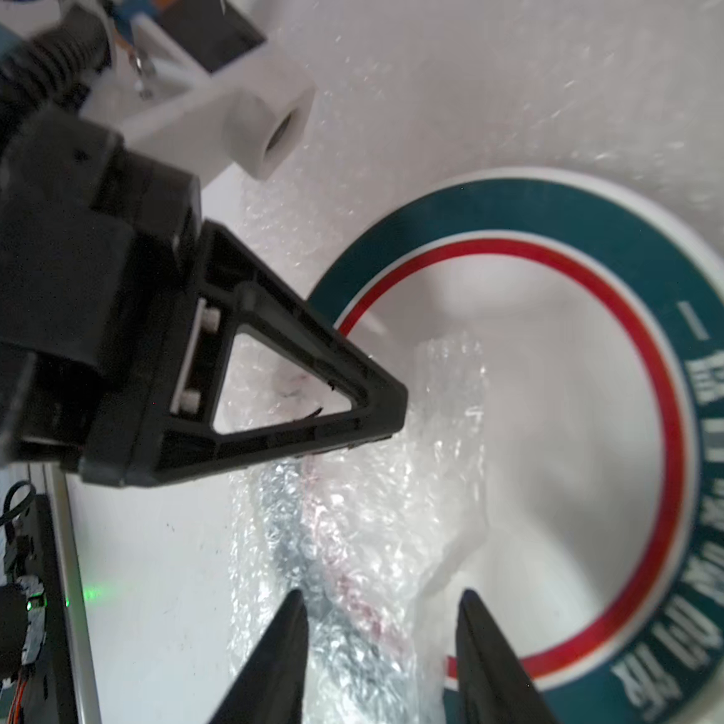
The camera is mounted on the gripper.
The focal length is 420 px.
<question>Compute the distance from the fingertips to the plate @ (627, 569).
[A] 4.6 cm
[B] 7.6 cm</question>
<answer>[B] 7.6 cm</answer>
